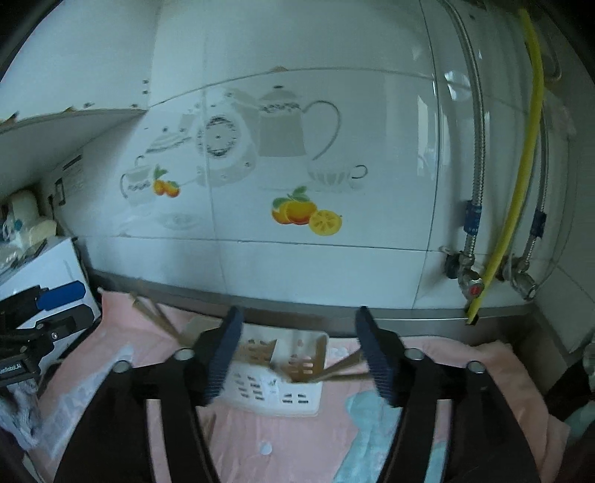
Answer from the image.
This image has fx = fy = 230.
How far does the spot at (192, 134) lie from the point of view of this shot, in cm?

The camera is 29.2 centimeters from the spot at (192, 134).

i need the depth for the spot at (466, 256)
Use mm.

Close to 258 millimeters.

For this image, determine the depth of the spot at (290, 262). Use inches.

Looks like 13.9 inches.

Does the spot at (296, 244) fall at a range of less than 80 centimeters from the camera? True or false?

true

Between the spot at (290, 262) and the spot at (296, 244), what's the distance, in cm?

It comes to 3.2 centimeters.

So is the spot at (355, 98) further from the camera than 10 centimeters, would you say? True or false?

true

